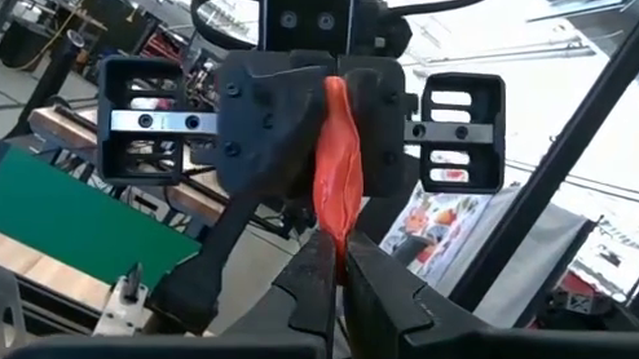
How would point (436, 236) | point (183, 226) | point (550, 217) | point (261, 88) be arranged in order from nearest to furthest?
point (261, 88) → point (183, 226) → point (550, 217) → point (436, 236)

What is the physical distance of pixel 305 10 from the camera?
20.6cm

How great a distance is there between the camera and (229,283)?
3206mm

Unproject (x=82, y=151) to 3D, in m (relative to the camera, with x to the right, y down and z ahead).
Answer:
(-0.816, -0.095, 1.399)

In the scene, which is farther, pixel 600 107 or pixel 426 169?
pixel 600 107

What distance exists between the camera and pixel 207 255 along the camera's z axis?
554 mm

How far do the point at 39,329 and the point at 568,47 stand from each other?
3.744m

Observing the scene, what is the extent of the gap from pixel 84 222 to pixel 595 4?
279.9 centimetres

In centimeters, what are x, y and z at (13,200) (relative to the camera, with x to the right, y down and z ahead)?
(-99.7, 7.0, 131.1)

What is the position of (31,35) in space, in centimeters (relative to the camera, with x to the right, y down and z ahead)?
(-327.5, -164.2, 458.8)

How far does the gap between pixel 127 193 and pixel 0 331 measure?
1144 millimetres

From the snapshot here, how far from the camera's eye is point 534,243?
2.619 metres

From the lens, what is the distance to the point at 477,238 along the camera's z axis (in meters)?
3.061

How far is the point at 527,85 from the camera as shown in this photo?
12.243ft

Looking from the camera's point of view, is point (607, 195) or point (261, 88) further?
point (607, 195)

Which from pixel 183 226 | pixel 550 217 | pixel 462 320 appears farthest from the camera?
pixel 550 217

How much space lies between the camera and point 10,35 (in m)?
4.542

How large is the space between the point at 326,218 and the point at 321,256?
0.019 metres

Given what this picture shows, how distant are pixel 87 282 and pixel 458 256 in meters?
2.882

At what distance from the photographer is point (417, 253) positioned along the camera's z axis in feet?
10.741

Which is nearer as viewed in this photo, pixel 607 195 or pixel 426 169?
pixel 426 169

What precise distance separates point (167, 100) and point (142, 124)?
1.8cm

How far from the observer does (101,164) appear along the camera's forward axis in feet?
0.581
